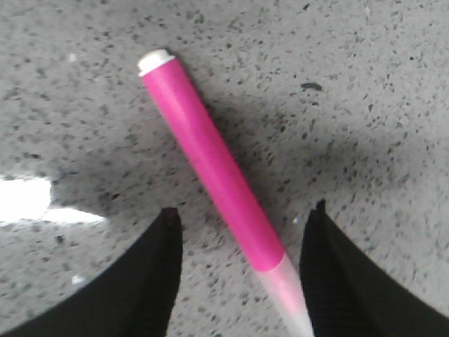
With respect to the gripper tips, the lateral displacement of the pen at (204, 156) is 0.015 m left.
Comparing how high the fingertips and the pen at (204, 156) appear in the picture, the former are lower.
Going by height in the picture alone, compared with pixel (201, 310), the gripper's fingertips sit higher.
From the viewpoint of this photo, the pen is 0.157 m away.
